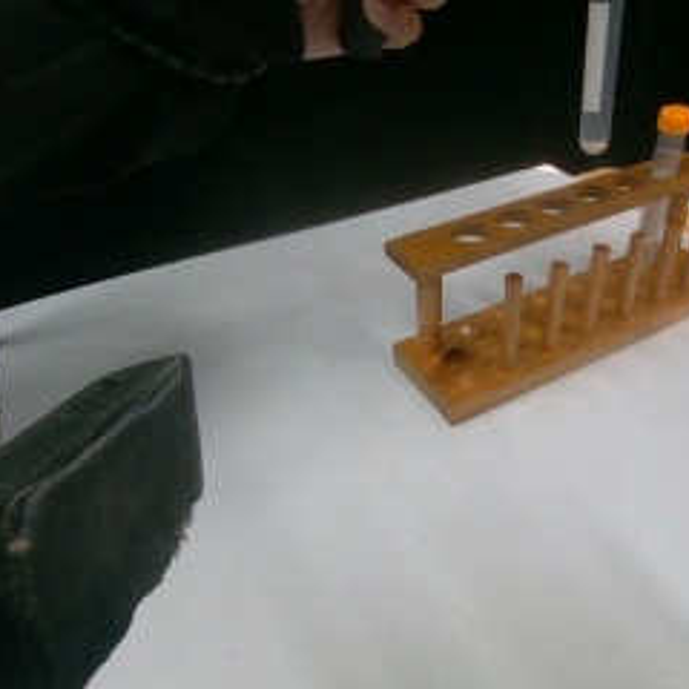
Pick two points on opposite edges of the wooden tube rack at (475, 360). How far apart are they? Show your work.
Actual span ≈ 10.2 cm
Opposite edges: (538, 196), (590, 360)
Apparent span = √((590 - 538)² + (360 - 196)²) = 172 px
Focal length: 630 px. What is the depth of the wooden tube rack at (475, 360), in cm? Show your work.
Distance from the camera = focal length × actual span / apparent span = 630 × 10.2 / 172 = 37.4 cm
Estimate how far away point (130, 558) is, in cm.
7.1
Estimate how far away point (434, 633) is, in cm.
24.9
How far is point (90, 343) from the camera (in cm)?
41.3
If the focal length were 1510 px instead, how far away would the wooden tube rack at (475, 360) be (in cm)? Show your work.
Distance from the camera = focal length × actual span / apparent span = 1510 × 10.2 / 172 = 89.5 cm
